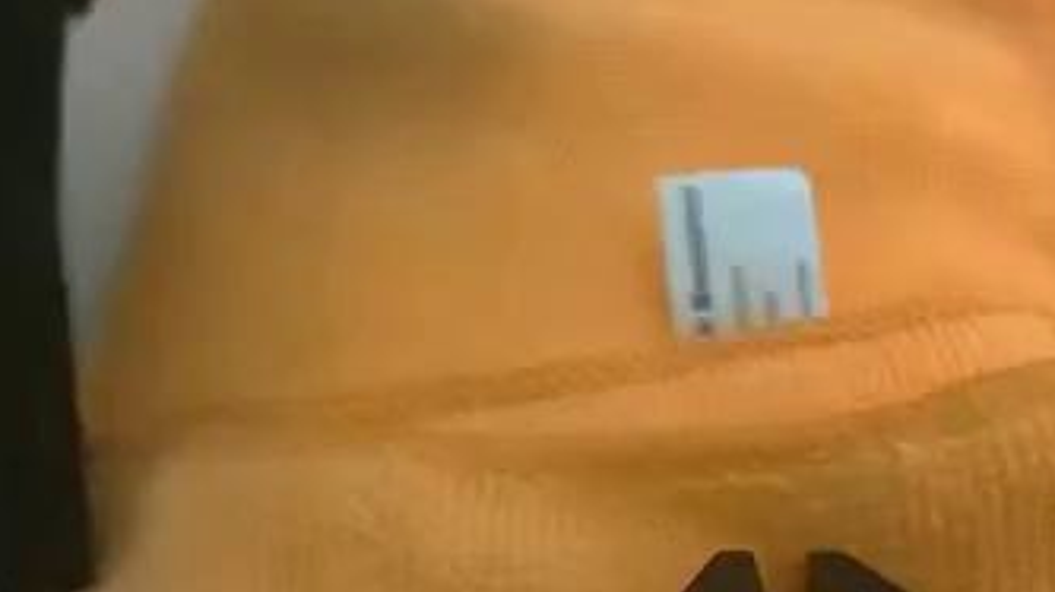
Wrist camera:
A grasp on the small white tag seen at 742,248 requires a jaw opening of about 0.8 inches.
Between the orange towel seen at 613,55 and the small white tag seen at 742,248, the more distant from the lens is the orange towel.
